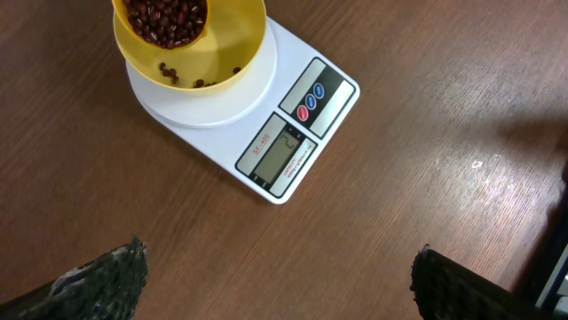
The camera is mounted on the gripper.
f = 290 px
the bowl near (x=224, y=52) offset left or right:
Left: 5.4 cm
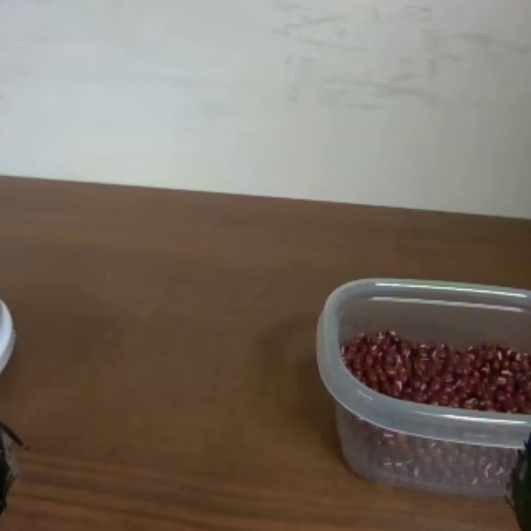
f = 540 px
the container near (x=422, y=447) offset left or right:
Right: 7.5 cm
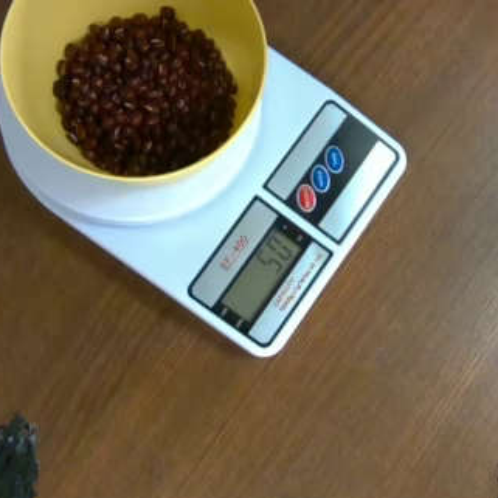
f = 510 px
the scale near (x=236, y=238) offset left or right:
Left: 2.2 cm
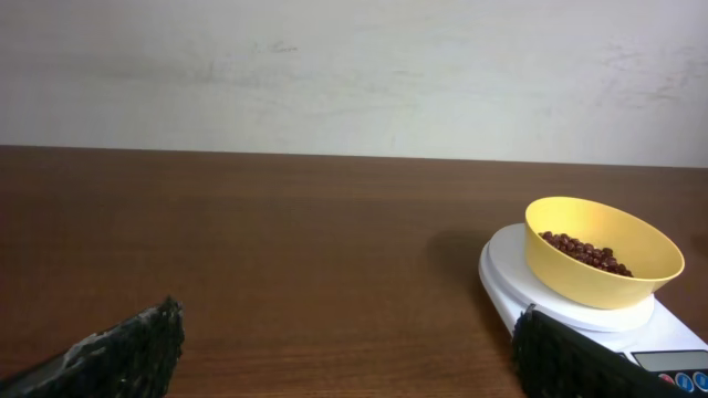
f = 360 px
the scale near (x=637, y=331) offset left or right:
Right: 23.6 cm
